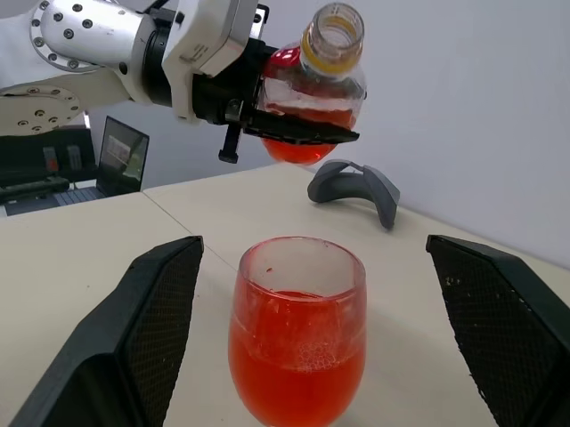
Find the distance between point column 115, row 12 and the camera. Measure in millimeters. 211 millimeters
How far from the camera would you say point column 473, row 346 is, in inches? 3.1 inches
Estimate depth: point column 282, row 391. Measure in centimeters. 15.9 centimeters
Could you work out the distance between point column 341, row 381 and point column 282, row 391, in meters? 0.030 meters
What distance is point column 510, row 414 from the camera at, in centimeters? 6.7 centimeters
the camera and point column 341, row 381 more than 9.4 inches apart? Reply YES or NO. NO
